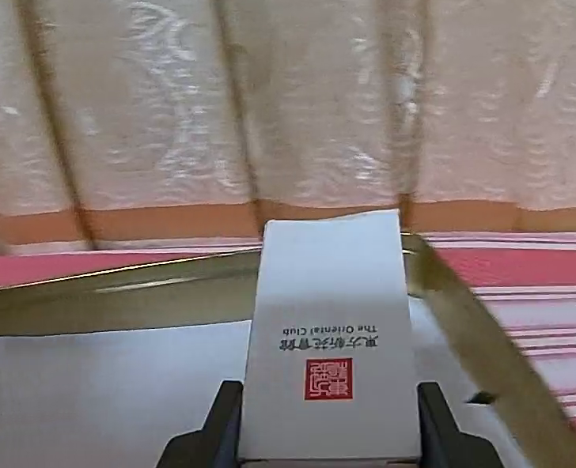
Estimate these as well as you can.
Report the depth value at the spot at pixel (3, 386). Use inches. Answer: 9.4
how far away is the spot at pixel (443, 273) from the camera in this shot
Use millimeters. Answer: 245
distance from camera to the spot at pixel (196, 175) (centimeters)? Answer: 37.0
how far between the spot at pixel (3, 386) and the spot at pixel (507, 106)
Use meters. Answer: 0.379
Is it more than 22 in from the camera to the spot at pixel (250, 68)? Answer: no
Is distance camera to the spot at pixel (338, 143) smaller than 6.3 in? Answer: no
